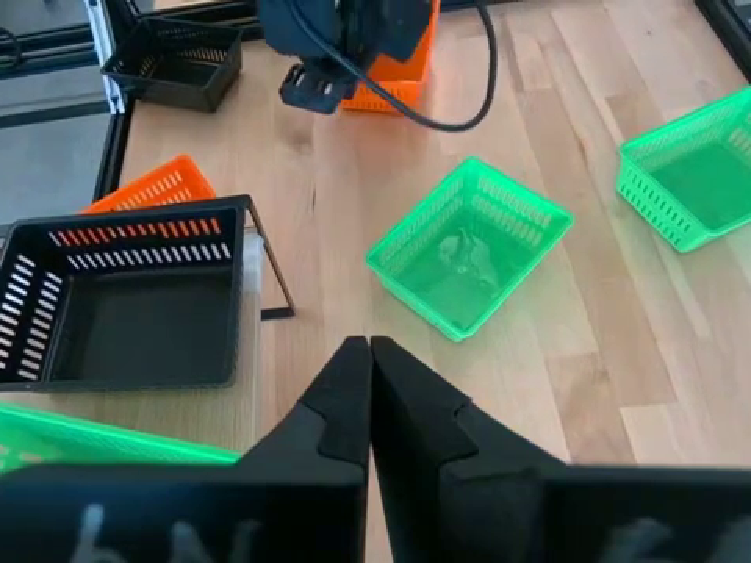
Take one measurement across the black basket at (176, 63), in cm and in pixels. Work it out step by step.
Actual span: about 16.6 cm
Opposite edges: (114, 54), (237, 72)
Span in the image = sqrt((237 - 114)^2 + (72 - 54)^2) = 124 px
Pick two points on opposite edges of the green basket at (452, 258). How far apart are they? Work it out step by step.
Actual span: about 15.4 cm
Opposite edges: (410, 306), (518, 183)
Span in the image = sqrt((518 - 410)^2 + (306 - 183)^2) = 164 px
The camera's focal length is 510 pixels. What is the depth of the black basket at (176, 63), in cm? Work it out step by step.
Distance from the camera = focal length * actual span / span in the image = 510 * 16.6 / 124 = 68.3 cm
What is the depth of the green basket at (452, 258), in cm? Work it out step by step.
Distance from the camera = focal length * actual span / span in the image = 510 * 15.4 / 164 = 47.9 cm
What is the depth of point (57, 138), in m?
1.78
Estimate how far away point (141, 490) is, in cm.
3.4
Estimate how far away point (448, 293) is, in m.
0.48
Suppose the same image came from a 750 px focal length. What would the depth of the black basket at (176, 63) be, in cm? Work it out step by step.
Distance from the camera = focal length * actual span / span in the image = 750 * 16.6 / 124 = 100.4 cm
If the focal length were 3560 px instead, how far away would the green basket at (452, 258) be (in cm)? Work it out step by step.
Distance from the camera = focal length * actual span / span in the image = 3560 * 15.4 / 164 = 334.3 cm
